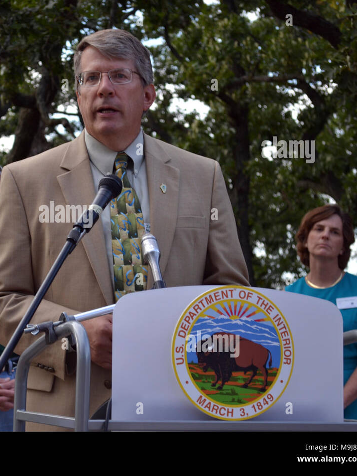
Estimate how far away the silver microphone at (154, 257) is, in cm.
186.0
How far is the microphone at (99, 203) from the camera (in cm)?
194.2
